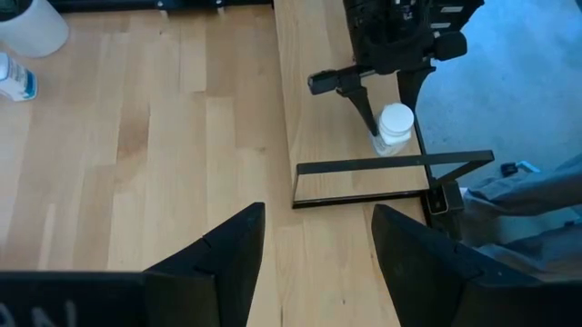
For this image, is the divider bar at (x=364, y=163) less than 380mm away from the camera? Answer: yes
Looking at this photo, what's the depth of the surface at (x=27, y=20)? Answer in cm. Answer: Its depth is about 47.3cm.
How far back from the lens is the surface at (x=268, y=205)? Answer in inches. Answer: 18.1in, roughly.
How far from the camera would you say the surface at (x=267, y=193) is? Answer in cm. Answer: Estimated at 46.6cm.
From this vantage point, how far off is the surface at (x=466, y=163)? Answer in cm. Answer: Its depth is about 30.5cm.
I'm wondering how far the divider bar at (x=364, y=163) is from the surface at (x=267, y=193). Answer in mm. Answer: 209mm
